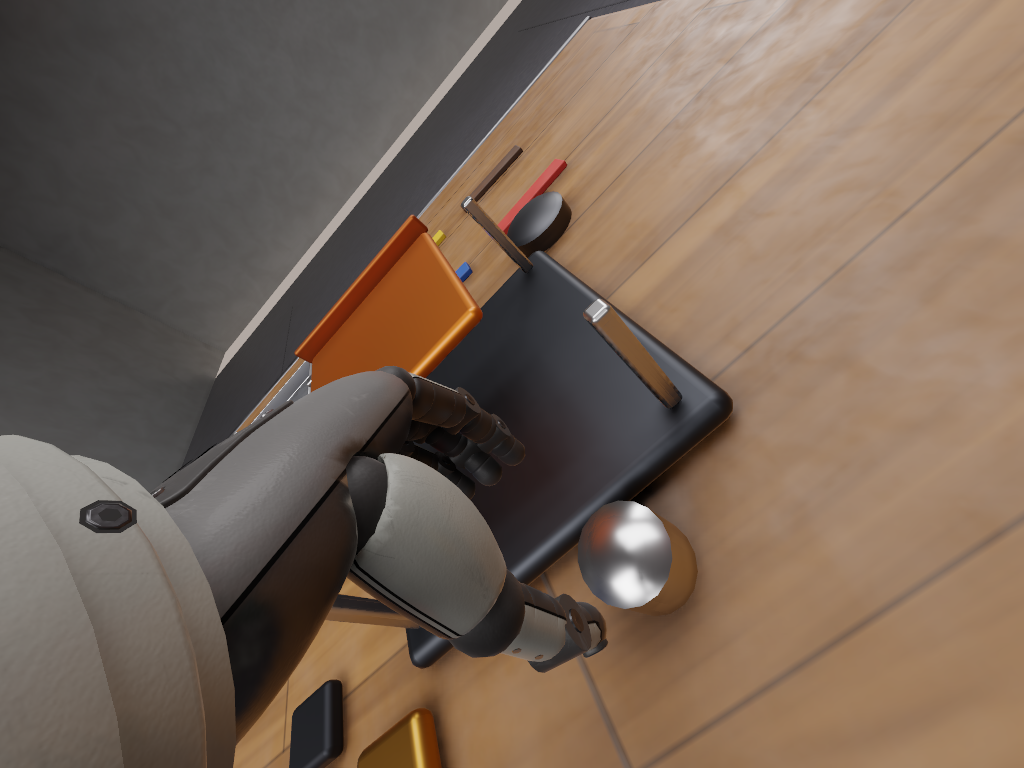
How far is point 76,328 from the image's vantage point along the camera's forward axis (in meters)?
5.507

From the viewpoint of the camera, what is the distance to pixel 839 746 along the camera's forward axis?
154 millimetres

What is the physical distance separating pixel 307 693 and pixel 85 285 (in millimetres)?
8756

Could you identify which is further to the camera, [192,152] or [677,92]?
[192,152]

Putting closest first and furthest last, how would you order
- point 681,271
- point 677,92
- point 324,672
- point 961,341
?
1. point 961,341
2. point 681,271
3. point 324,672
4. point 677,92

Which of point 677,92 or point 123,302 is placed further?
point 123,302

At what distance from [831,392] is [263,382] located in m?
5.236

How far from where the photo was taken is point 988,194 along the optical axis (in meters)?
0.208

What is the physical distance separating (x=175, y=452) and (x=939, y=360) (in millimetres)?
6924

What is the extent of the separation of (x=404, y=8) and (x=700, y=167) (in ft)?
24.629

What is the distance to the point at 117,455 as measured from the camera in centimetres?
470.5

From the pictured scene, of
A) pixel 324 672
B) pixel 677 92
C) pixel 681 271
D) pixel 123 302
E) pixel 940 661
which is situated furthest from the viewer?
pixel 123 302

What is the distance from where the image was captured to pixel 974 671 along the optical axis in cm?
14.3

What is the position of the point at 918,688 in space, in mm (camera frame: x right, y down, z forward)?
(151, 113, 149)

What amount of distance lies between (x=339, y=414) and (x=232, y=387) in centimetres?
660.9

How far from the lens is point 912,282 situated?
0.693 ft

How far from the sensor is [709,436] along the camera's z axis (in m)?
0.241

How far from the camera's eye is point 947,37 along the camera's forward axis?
0.866ft

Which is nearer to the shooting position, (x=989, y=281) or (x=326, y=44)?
(x=989, y=281)

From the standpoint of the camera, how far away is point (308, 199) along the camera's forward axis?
650.0cm

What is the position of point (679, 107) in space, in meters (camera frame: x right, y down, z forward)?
(0.175, -0.289, 0.419)

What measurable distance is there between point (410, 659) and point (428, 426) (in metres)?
0.247

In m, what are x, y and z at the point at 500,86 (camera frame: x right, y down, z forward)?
(-0.116, -3.003, 4.046)
